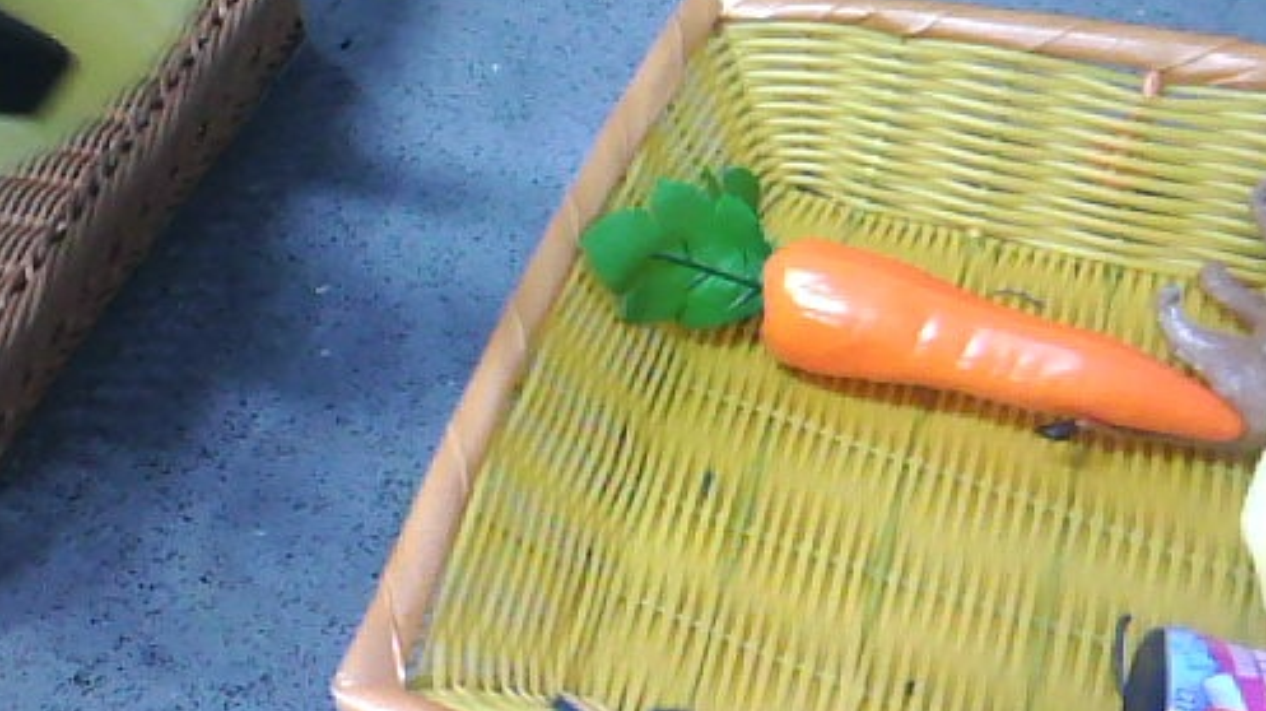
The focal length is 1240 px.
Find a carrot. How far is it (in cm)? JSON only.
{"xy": [849, 312], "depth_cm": 37.2}
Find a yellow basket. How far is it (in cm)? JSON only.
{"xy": [877, 582], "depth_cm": 35.9}
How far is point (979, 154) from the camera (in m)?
0.416
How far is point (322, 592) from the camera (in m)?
0.385
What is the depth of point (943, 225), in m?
0.431
